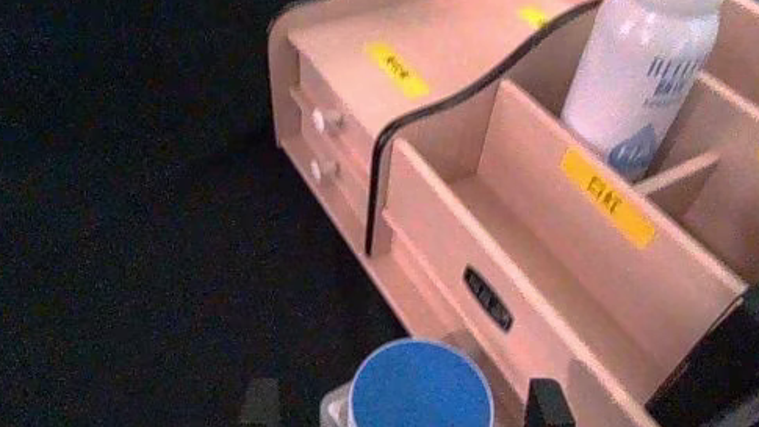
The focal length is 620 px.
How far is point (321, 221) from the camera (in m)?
0.352
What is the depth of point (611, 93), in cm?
23.8
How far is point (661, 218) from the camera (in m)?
0.228
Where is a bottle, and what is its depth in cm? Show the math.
Pixel: (653, 36)
Edge pixels: (602, 6), (705, 58)
Apparent span = sqrt((705 - 602)^2 + (58 - 6)^2) = 115 px
True span: about 4.2 cm
Distance from the camera = focal length * true span / apparent span = 620 * 4.2 / 115 = 22.6 cm
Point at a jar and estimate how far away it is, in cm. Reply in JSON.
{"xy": [418, 419], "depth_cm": 22.0}
